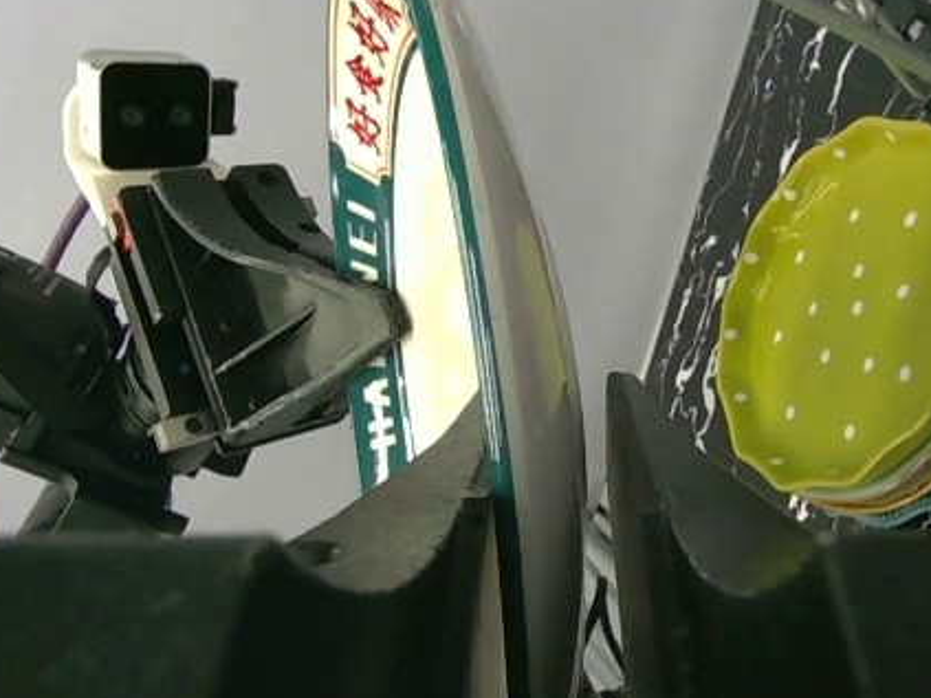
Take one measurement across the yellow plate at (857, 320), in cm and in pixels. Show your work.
Physical size ≈ 18.8 cm
Edges: (789, 491), (928, 127)
Apparent size = √((928 - 789)² + (491 - 127)²) = 390 px
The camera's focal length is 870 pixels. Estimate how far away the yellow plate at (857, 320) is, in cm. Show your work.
Depth = focal length × physical size / apparent size = 870 × 18.8 / 390 = 41.9 cm
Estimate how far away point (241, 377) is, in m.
0.281
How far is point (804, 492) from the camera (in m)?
0.421
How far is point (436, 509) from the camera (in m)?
0.086
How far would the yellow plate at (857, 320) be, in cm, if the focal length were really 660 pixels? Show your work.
Depth = focal length × physical size / apparent size = 660 × 18.8 / 390 = 31.8 cm
